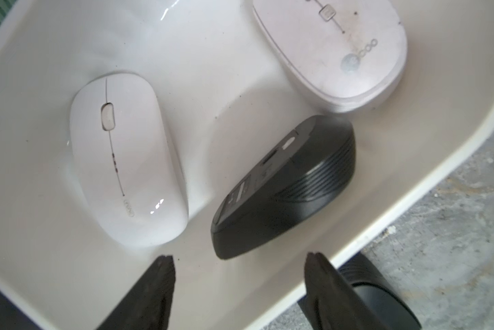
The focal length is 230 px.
> What would you say the width of the glossy mouse at x=128, y=169 is?
~5.7 cm
> distance camera the glossy mouse at x=128, y=169
~13.4 cm
